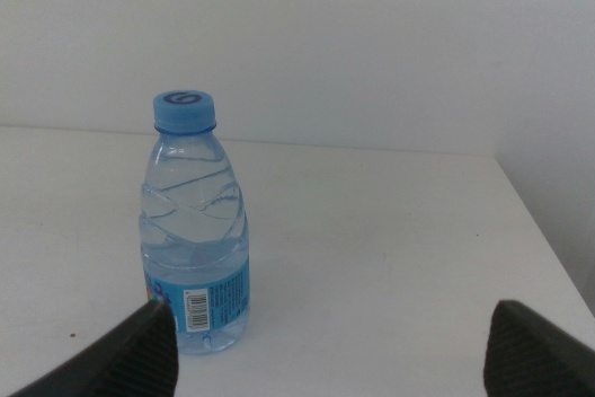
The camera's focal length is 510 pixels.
For the fingers to line up with the bottle, the hand should shift 7 cm to the left.
The along-axis distance from the fingertips to the bottle works out to 17 cm.
